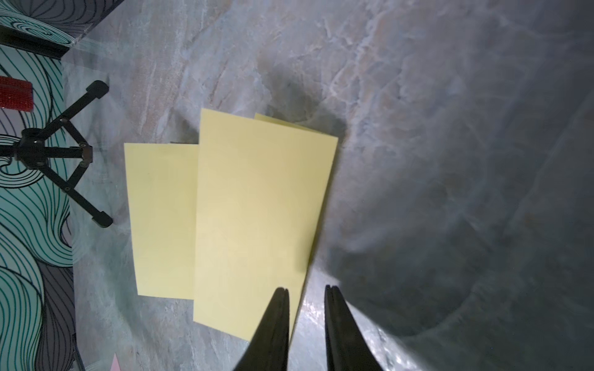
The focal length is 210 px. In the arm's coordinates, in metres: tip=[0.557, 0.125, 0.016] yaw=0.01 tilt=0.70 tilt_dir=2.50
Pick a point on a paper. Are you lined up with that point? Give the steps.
Paper: at (161, 166)
Spot straight below the gripper: (318, 288)
Error right in the picture ~ -0.110 m
Error up in the picture ~ 0.058 m
Picture right, in the arm's axes = (cos(yaw), sin(yaw)) = (cos(0.01), sin(0.01)) = (1.000, 0.010)
Picture up, in the arm's axes = (-sin(yaw), cos(yaw)) = (-0.010, 1.000)
Move = error right * picture right + error up * picture up = -0.110 * (1.000, 0.010) + 0.058 * (-0.010, 1.000) = (-0.111, 0.057) m
Target = tip + move = (0.557, 0.125) + (-0.111, 0.057) = (0.446, 0.182) m
Length of the move = sqrt((-0.111)**2 + 0.057**2) = 0.125 m
Lined up (within 0.02 m)? 0.125 >= 0.02, so no
